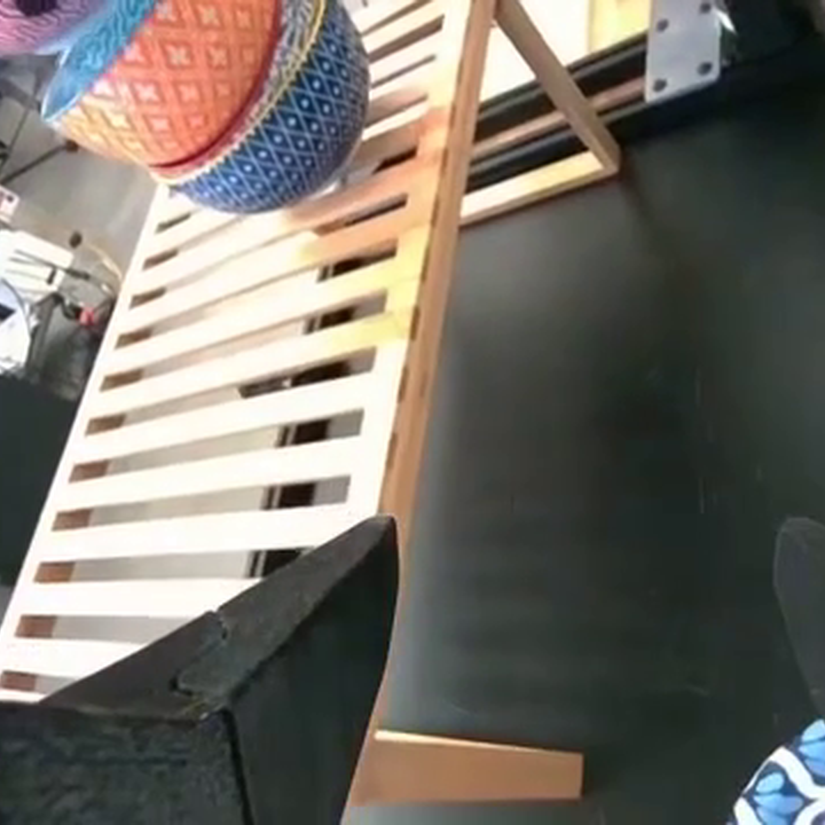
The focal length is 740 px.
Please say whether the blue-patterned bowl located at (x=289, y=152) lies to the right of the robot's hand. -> no
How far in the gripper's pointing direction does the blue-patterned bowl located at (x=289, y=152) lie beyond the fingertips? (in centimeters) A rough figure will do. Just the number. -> 24
